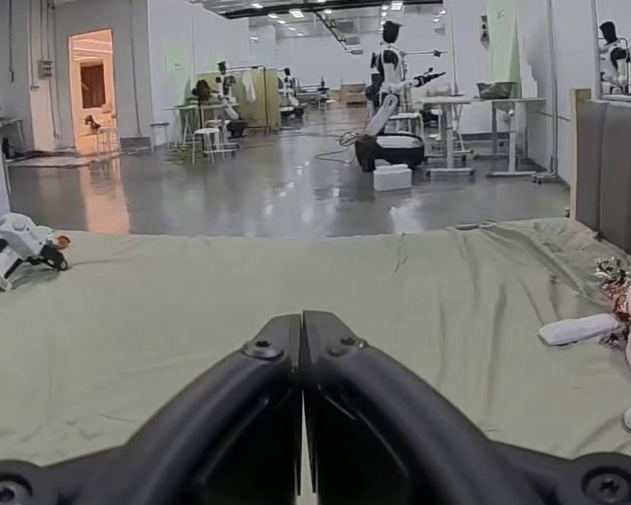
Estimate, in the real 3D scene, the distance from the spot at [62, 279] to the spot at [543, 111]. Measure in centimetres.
385.1 centimetres.

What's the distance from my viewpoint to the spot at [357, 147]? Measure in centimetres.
428.5 centimetres.

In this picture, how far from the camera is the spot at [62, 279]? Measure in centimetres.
98.8 centimetres.

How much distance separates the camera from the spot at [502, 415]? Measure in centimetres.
52.5 centimetres.

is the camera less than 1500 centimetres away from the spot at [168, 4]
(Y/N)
Y.

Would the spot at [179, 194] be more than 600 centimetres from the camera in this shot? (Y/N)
N.

